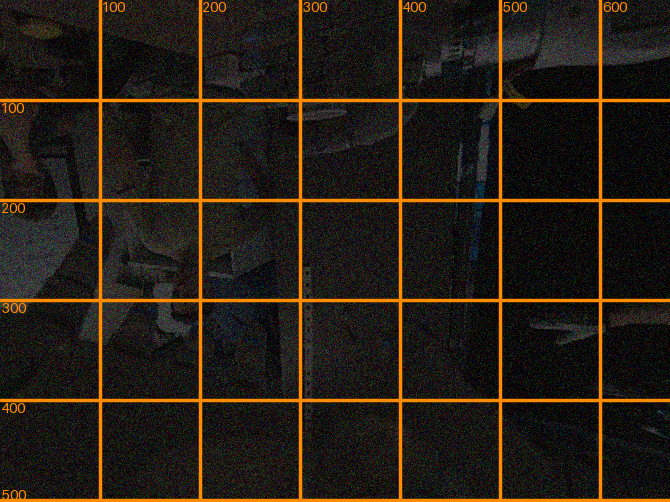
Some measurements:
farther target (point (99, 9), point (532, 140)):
point (532, 140)
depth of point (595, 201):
1.82m
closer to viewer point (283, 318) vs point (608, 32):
point (608, 32)
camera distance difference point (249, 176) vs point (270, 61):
1.19m
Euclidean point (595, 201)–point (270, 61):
1.78m
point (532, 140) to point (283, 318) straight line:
1.28m
